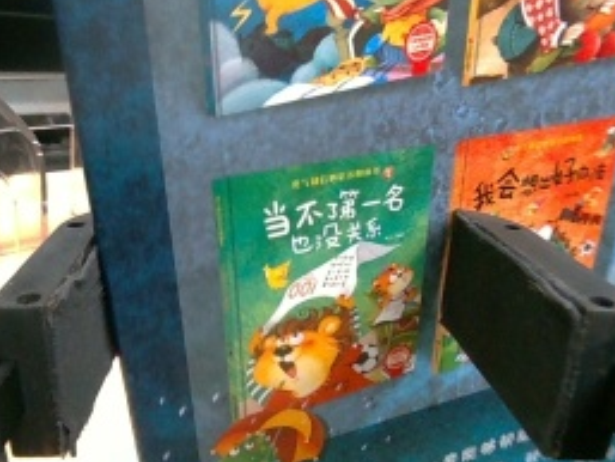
Depth of the spot at pixel (x=300, y=348) from the viewer?
(A) 190 mm
(B) 90 mm
-> (B)
Estimate the real-world distance between the spot at pixel (x=384, y=424) and the spot at pixel (x=532, y=290).
(A) 44 mm
(B) 9 mm
(C) 20 mm
(D) 95 mm
-> (A)
Tell me how far into the scene the spot at pixel (x=384, y=424) sits, measured from the camera.
(A) 213 mm
(B) 104 mm
(C) 51 mm
-> (B)
